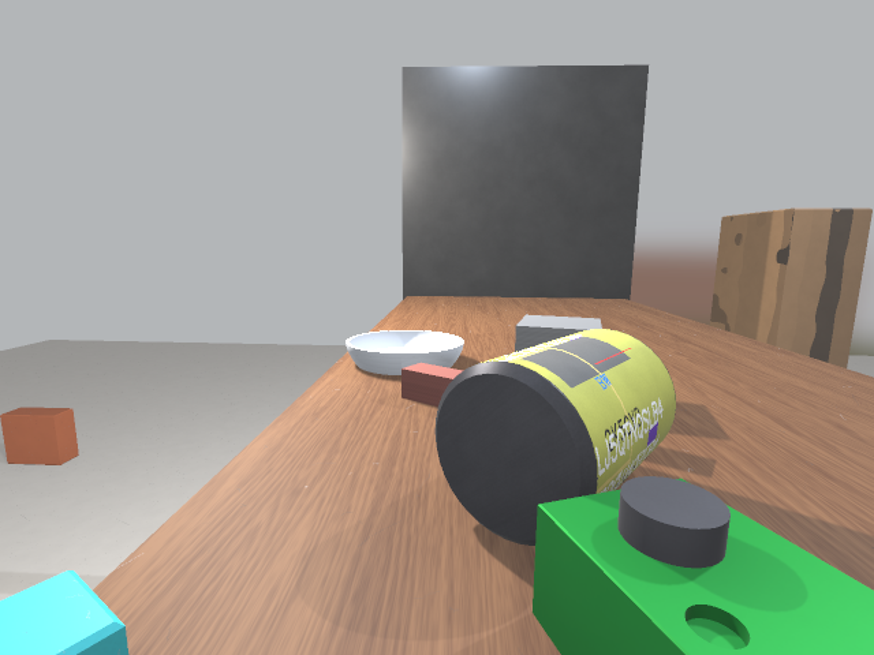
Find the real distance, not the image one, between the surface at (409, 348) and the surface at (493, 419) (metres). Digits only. 0.34
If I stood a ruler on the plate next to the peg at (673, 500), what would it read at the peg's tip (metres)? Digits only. 0.01
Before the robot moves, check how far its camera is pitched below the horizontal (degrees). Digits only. 10
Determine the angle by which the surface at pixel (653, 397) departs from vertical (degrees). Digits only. 21
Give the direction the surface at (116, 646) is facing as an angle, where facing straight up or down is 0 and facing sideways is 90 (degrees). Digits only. 90
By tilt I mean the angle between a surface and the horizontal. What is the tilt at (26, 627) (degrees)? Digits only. 0
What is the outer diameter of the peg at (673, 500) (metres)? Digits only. 0.03
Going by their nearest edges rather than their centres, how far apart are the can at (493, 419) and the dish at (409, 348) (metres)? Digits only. 0.16
